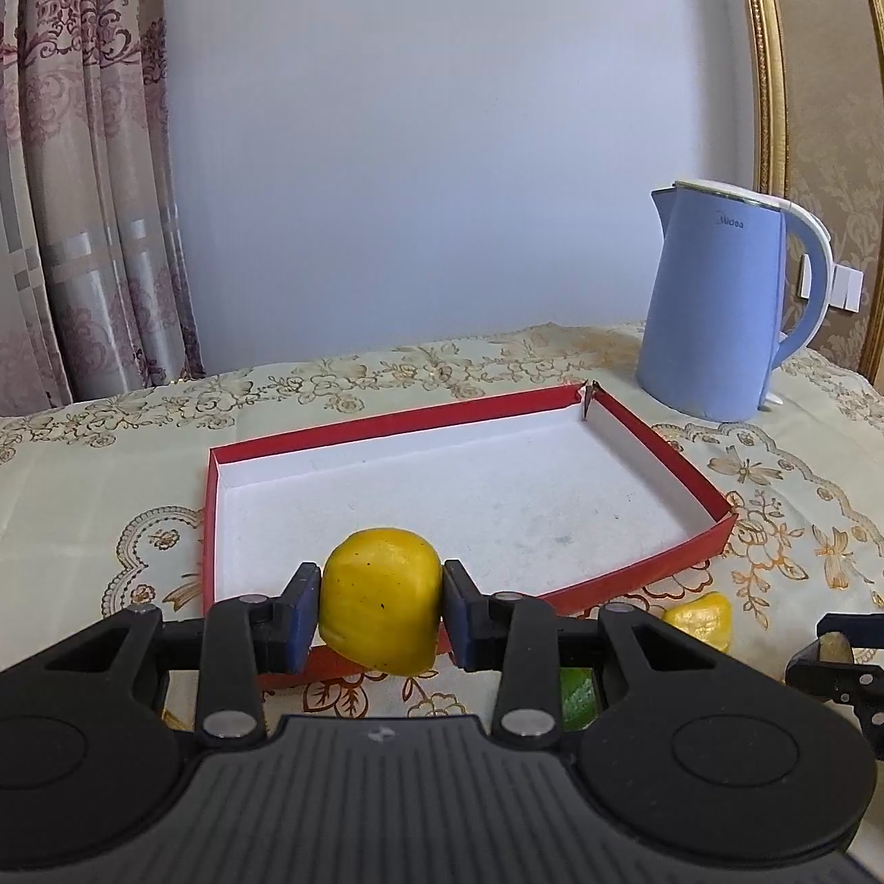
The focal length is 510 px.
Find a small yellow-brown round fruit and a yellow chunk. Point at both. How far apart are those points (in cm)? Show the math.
Small yellow-brown round fruit: at (382, 578), depth ≈ 13.3 cm
Yellow chunk: at (703, 618), depth ≈ 21.4 cm
Difference in the image plane ≈ 17.4 cm
Depth difference = 21.4 − 13.3 = 8.1 cm
Total distance = √(difference in the image plane² + depth difference²) = √(17.4² + 8.1²) = 19.2 cm
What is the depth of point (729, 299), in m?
0.382
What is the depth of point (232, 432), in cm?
43.8
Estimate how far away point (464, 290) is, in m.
1.105
